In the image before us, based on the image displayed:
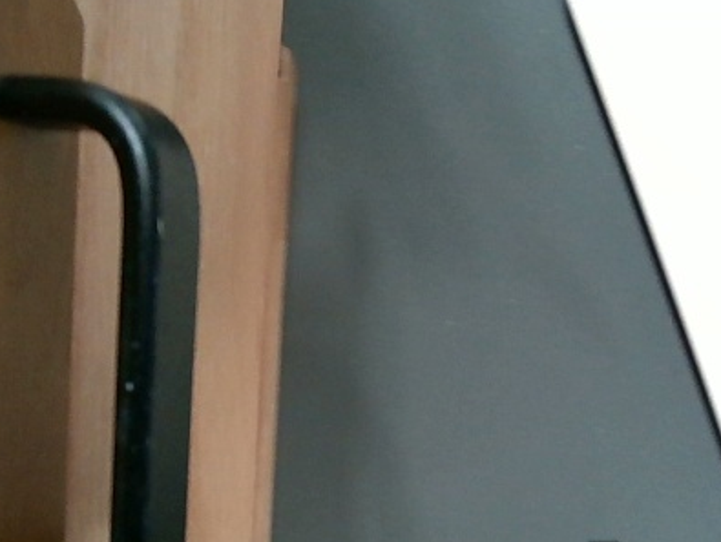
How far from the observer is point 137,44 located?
0.168 meters

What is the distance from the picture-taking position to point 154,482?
0.110 m

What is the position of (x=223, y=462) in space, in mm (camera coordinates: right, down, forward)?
(-39, 55, 202)

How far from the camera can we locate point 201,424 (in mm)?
189

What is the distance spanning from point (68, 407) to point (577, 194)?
0.280 metres

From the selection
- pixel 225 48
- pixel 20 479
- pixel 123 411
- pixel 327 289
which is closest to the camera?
pixel 123 411

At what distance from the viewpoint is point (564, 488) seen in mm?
362

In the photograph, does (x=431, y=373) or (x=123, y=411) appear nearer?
(x=123, y=411)

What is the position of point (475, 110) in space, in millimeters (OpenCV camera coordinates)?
(61, -85, 374)

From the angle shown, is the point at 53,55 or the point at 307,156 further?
the point at 307,156

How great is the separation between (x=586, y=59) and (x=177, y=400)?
30.9cm

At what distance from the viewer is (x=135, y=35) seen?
0.547 ft

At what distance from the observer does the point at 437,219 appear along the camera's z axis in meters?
0.382

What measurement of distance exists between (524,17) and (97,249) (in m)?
0.279

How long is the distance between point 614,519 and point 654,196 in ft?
0.555

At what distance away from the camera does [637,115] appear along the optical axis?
0.345m

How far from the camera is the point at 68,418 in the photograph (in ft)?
0.480

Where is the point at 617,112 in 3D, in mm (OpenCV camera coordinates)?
(129, -80, 348)

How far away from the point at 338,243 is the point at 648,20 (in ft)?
0.647

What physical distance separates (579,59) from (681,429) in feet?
0.643

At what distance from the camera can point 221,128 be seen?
0.204 meters

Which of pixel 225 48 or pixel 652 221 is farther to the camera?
pixel 652 221

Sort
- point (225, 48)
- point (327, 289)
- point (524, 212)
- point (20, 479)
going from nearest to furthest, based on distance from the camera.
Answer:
point (20, 479), point (225, 48), point (524, 212), point (327, 289)
